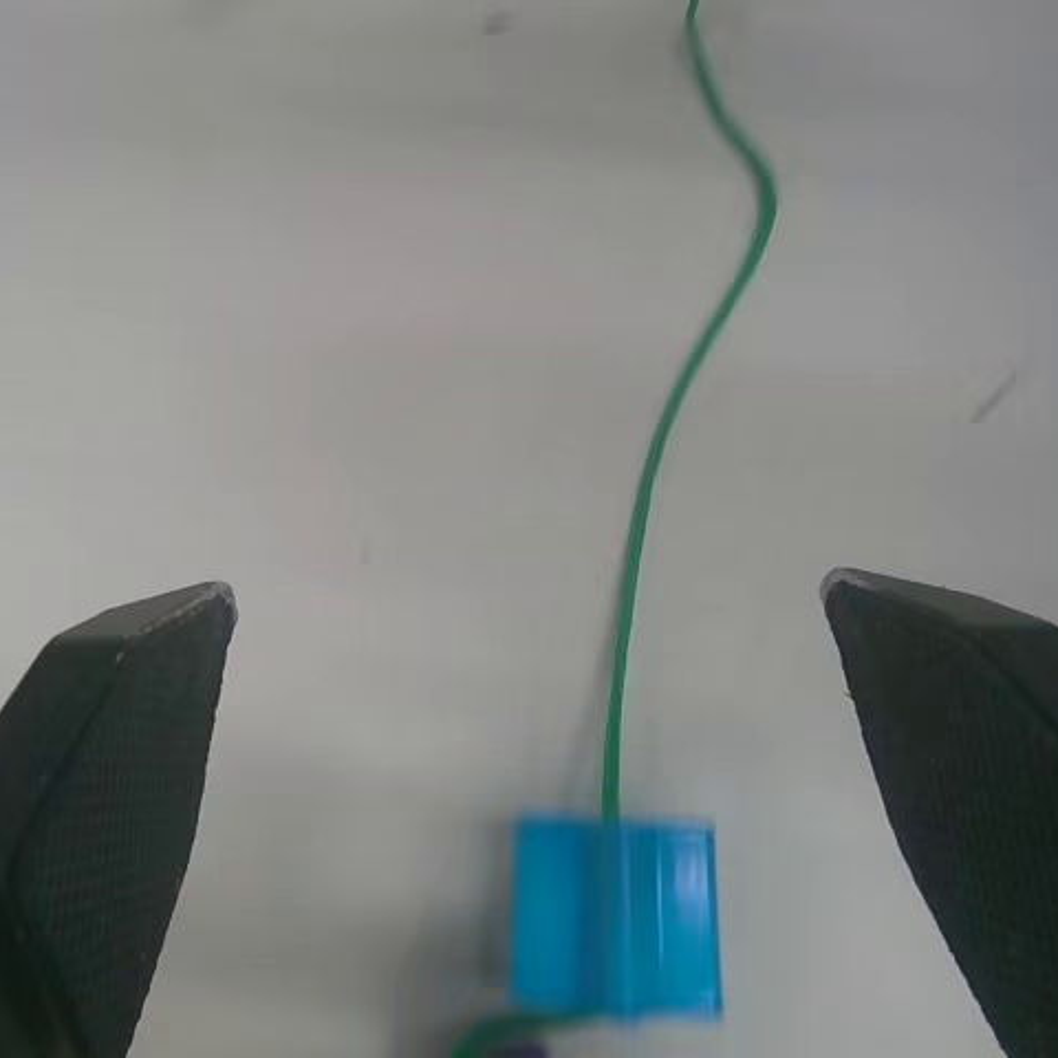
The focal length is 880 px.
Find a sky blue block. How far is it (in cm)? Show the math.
Position in the image: (616, 898)
Edge pixels: (514, 915), (716, 920)
Span in the image = sqrt((716 - 514)^2 + (920 - 915)^2) = 202 px
True span: about 2.8 cm
Depth = focal length * true span / span in the image = 880 * 2.8 / 202 = 12.2 cm
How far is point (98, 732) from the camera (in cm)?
6.7
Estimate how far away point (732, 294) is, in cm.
18.6
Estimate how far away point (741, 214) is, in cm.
19.4
